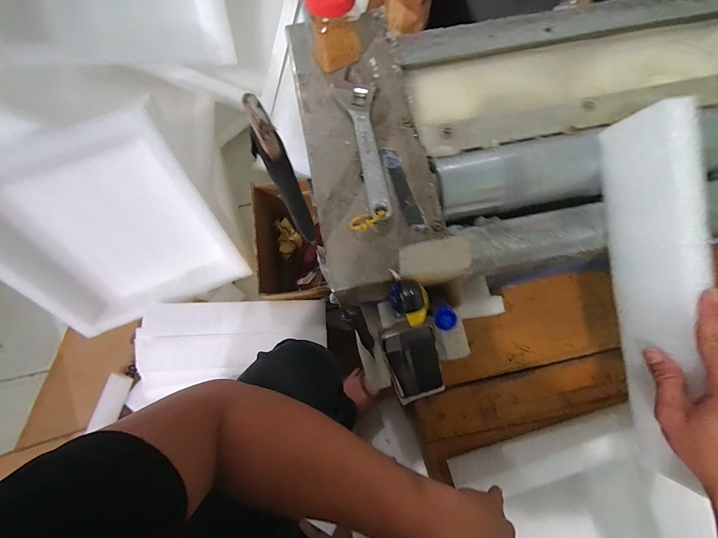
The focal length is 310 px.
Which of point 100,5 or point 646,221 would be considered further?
point 100,5

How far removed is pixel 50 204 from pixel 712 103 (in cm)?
111.2

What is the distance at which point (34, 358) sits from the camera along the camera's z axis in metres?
0.939

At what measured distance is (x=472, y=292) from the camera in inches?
15.91

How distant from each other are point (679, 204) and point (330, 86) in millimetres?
366

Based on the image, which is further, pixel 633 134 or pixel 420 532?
pixel 633 134

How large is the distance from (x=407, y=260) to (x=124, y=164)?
635 millimetres

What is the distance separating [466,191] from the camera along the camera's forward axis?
35.4 centimetres

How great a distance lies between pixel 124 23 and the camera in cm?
65.7

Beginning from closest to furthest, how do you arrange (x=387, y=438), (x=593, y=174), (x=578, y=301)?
(x=593, y=174) < (x=578, y=301) < (x=387, y=438)

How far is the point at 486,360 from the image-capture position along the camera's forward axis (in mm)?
576

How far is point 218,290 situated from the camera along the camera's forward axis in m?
0.920

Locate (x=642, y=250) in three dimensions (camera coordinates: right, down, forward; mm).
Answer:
(290, -19, 318)

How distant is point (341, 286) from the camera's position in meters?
0.312

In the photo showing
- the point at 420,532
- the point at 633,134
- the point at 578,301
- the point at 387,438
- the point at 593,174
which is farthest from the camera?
the point at 387,438

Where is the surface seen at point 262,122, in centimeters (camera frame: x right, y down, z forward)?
(-4.5, -6.8, 14.4)

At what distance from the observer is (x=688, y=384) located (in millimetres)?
284

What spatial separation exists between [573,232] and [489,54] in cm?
27.7

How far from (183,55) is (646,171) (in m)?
0.977

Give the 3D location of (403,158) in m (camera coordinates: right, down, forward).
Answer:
(0.050, -0.123, 0.347)

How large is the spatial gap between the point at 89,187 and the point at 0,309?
0.606m

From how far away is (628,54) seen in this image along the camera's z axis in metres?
0.434

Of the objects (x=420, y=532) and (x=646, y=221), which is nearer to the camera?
(x=420, y=532)
